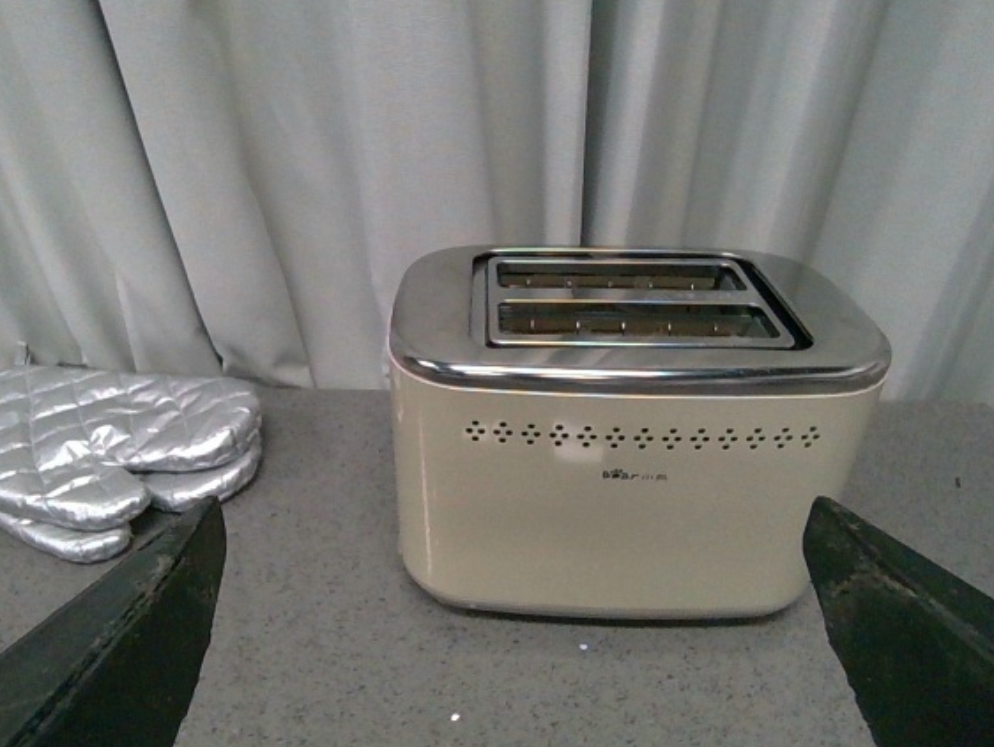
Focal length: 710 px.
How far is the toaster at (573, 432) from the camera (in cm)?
34.7
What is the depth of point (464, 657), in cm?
39.5
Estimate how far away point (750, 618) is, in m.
0.413
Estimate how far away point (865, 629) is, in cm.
8.6
